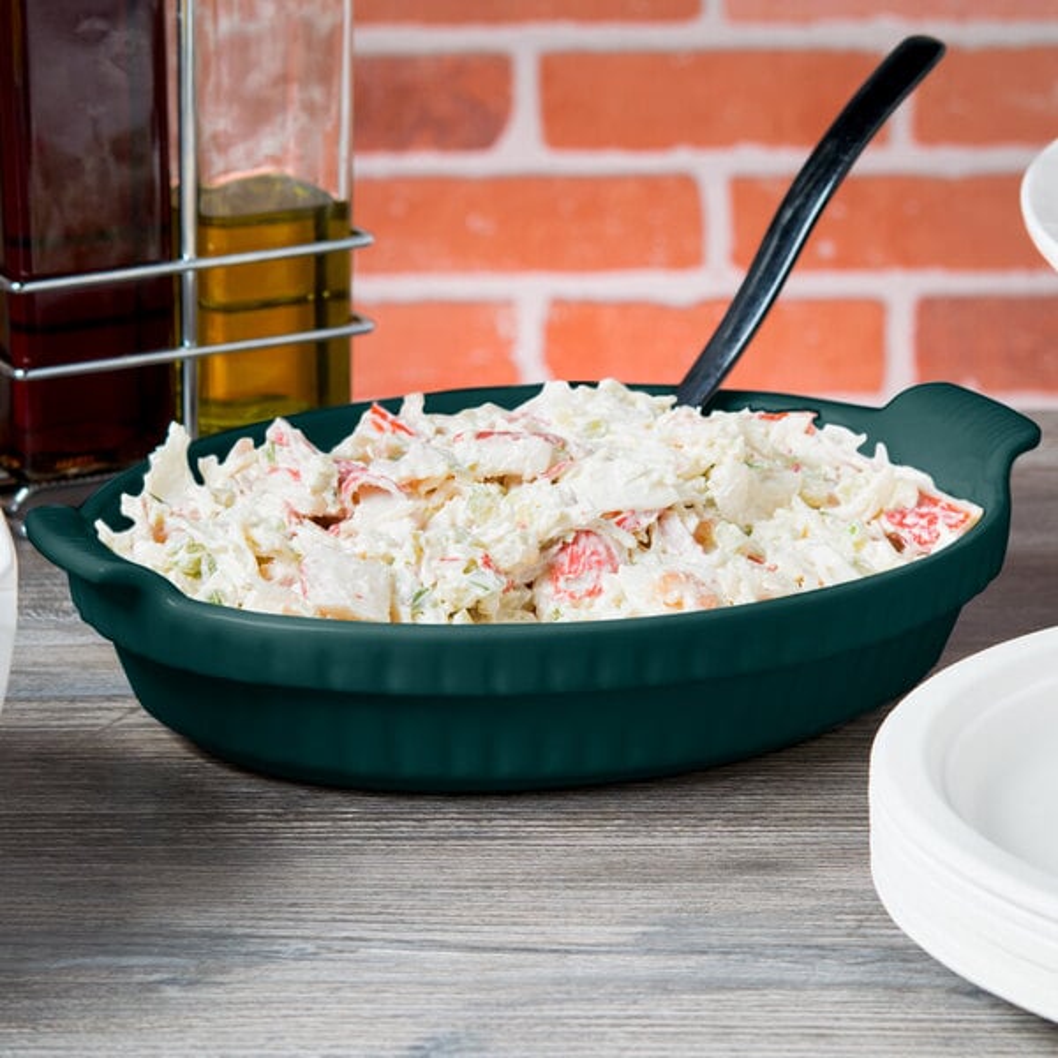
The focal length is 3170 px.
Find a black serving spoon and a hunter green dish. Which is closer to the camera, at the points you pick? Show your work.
Black serving spoon: at (806, 210), depth ≈ 115.4 cm
Hunter green dish: at (549, 665), depth ≈ 89.6 cm
Depths: 89.6 < 115.4
Closer: hunter green dish
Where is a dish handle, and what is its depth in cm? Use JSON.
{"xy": [960, 429], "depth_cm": 105.7}
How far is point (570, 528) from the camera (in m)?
0.949
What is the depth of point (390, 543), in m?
0.955
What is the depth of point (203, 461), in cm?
104.7
